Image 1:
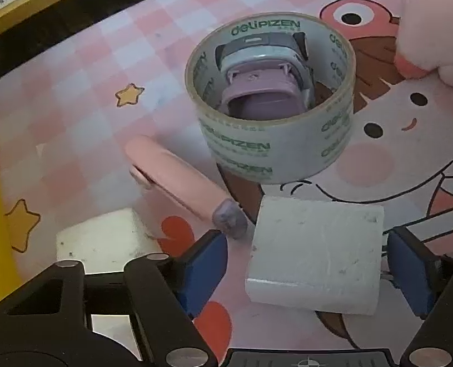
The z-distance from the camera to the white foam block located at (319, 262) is 15 centimeters.
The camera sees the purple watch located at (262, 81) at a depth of 17 centimeters.
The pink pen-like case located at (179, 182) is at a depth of 19 centimeters.
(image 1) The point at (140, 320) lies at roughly 8 centimeters from the camera.
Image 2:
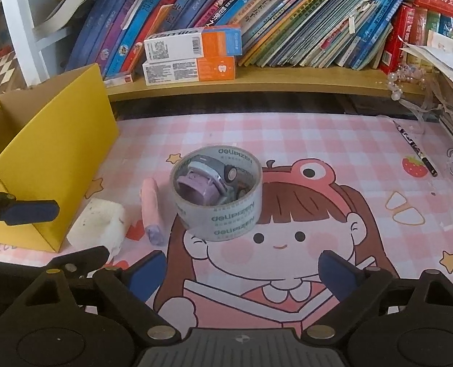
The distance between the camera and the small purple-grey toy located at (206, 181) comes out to 22 centimeters.
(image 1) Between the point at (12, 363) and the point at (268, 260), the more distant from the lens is the point at (268, 260).
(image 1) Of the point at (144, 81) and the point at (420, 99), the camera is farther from the point at (144, 81).
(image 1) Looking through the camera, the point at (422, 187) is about 19 centimeters away.
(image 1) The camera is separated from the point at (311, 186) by 20 centimeters.
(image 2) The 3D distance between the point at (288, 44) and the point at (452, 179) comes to 33 centimeters.
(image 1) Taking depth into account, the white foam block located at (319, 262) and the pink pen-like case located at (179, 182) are 7 centimeters apart.
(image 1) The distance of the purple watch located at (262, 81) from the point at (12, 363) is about 14 centimeters.
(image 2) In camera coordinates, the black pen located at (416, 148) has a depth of 30 centimeters.
